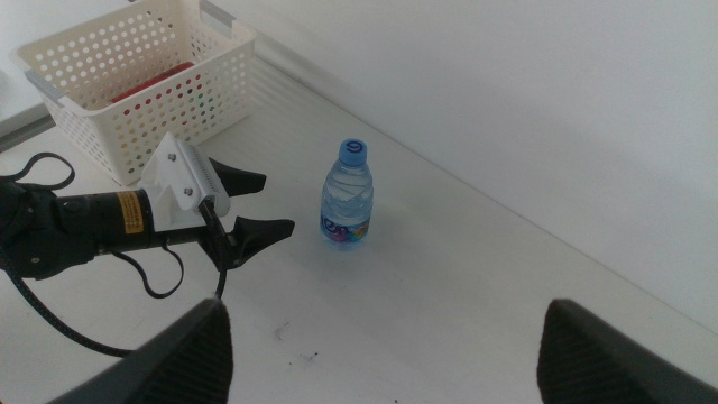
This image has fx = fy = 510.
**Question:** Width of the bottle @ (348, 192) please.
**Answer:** 5.9cm

